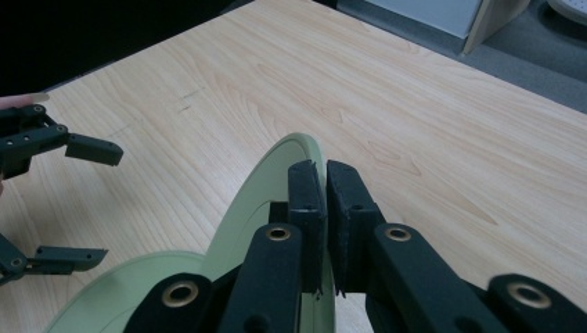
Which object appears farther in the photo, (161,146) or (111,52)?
(111,52)

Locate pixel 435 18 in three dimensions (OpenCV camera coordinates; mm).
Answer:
(657, -679, 1378)

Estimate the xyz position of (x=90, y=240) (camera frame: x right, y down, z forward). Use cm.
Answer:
(-17.7, 6.5, 26.1)

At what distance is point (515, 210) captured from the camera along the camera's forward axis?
9.95 inches

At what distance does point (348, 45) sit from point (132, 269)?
0.38m

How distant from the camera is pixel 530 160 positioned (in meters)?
0.28

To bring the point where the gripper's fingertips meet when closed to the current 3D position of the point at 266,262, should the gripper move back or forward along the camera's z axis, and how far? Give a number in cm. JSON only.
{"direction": "back", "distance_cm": 5.1}

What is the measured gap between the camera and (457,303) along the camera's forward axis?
0.164ft

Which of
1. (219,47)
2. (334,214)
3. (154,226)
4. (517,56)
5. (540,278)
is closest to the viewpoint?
(334,214)

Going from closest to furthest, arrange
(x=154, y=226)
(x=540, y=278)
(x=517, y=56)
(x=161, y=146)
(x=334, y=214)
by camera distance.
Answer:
(x=334, y=214) < (x=540, y=278) < (x=154, y=226) < (x=161, y=146) < (x=517, y=56)

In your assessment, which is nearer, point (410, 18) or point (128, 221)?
point (128, 221)

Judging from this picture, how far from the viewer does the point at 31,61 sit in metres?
0.99

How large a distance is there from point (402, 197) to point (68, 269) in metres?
0.26

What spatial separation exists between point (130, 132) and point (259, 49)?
0.681 ft

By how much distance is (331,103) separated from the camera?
0.35 meters

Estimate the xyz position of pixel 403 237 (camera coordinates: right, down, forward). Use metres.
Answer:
(0.026, 0.017, 0.070)

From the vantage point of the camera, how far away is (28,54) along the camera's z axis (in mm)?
976

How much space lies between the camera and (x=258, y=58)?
415 millimetres

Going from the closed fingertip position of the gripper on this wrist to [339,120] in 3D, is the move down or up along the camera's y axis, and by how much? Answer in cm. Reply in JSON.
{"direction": "up", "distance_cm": 5.7}

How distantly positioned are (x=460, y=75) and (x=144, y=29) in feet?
4.01

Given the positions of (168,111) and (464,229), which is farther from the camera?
(168,111)

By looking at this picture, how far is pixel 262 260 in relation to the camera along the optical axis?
0.06 metres

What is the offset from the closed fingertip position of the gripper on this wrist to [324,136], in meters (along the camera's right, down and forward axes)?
(0.025, -0.038, 0.206)

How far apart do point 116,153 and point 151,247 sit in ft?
0.29

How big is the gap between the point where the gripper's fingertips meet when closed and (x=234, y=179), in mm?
191

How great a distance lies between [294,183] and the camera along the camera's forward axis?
0.303 ft

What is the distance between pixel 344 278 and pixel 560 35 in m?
1.92
